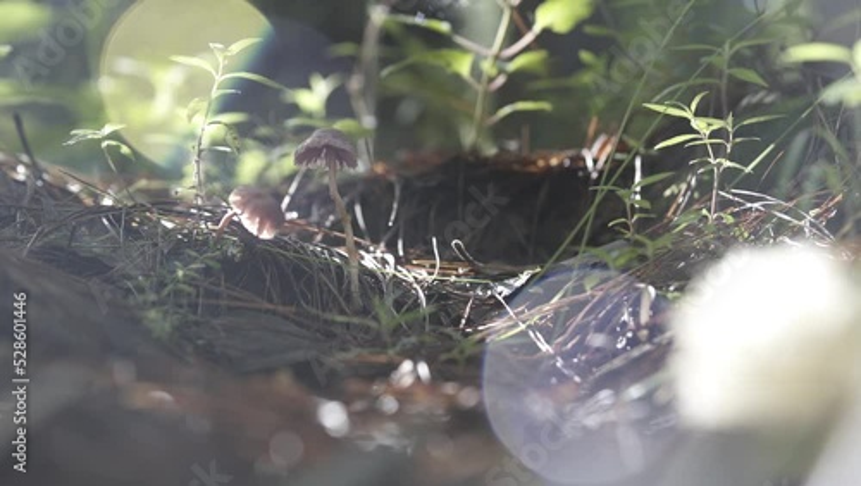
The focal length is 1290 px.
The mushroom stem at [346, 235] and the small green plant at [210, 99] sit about 2.7 in from each other.
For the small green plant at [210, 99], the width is 1.3 in.
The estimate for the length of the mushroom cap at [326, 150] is 0.8 in.
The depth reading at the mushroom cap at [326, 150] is 18.5 in.
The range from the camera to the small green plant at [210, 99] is 18.2 in.
